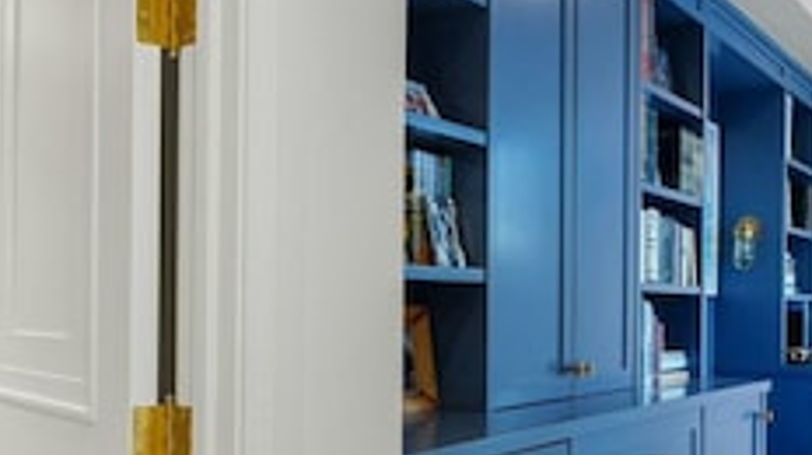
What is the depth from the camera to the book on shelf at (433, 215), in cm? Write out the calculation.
Edge pixels: (435, 152), (437, 267)
Physical span parallel to the image plane ≈ 25.1 cm
Span in pixels = √((437 - 435)² + (267 - 152)²) = 115 px
Focal length ≈ 970 px
Distance = focal length · physical span / span in pixels = 970 · 25.1 / 115 = 211.7 cm
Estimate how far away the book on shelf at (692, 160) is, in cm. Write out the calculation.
Edge pixels: (693, 129), (691, 196)
Physical span parallel to the image plane ≈ 22.9 cm
Span in pixels = √((693 - 691)² + (196 - 129)²) = 67 px
Distance = focal length · physical span / span in pixels = 970 · 22.9 / 67 = 331.5 cm
